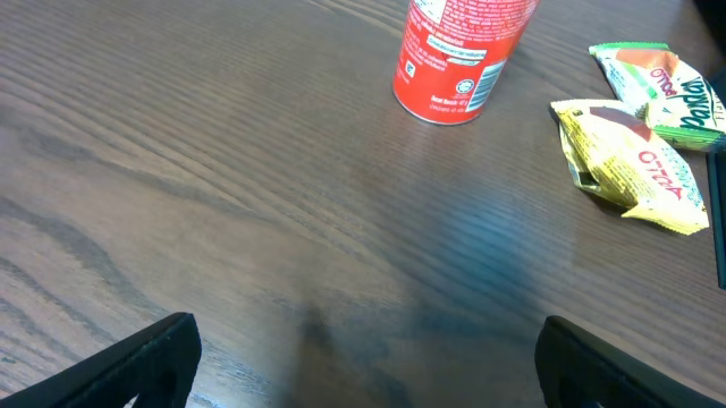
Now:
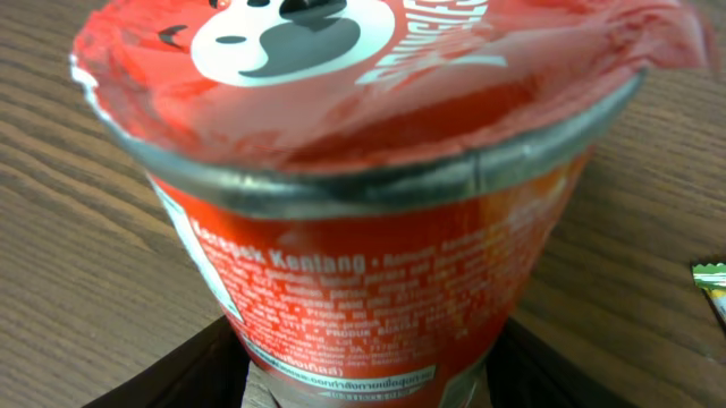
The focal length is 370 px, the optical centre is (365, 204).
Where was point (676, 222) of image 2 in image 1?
[583, 33]
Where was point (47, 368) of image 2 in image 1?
[289, 44]
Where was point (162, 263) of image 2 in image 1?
[339, 17]
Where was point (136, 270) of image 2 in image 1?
[326, 18]
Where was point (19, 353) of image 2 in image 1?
[274, 38]
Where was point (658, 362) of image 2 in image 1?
[573, 73]
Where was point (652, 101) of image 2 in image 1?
out of view
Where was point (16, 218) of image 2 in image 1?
out of view
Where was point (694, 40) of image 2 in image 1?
out of view
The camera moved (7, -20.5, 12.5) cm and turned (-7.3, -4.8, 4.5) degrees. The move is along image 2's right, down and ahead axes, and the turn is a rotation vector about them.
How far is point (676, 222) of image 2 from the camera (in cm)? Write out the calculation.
In image 1: (583, 33)
Lens distortion: small
With the camera's turn undone = (583, 33) rotated by (7.3, 4.8, -4.5) degrees = (628, -61)
Shift in y = -61 - 222 = -283 px
Pixels from centre = -61 - 204 = -265 px
Depth = (focal length * move down - pixels from centre * move ahead) / shift = (370 * (-20.5) - (-265) * 12.5) / (-283) = (-7585 - (-3312.5)) / (-283) = -4272.5 / (-283) = 15.1 cm
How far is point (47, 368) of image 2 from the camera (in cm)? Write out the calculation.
In image 1: (289, 44)
Lens distortion: small
With the camera's turn undone = (289, 44) rotated by (7.3, 4.8, -4.5) degrees = (302, -7)
Shift in y = -7 - 368 = -375 px
Pixels from centre = -7 - 204 = -211 px
Depth = (focal length * move down - pixels from centre * move ahead) / shift = (370 * (-20.5) - (-211) * 12.5) / (-375) = (-7585 - (-2637.5)) / (-375) = -4947.5 / (-375) = 13.2 cm
